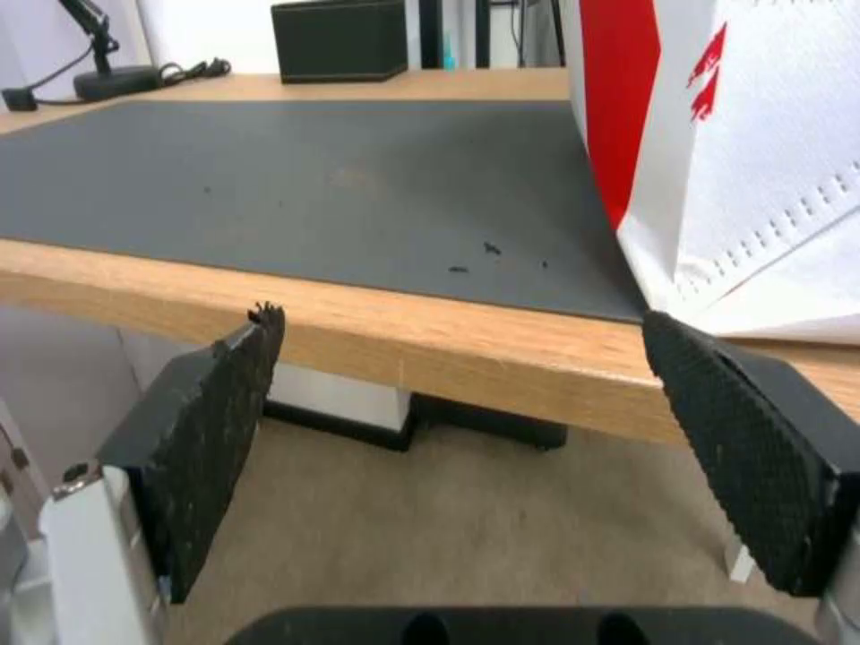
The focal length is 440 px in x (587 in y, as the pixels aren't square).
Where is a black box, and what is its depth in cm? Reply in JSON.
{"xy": [330, 41], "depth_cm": 73.3}
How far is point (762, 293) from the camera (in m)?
0.18
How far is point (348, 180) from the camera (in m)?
0.38
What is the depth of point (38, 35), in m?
1.05
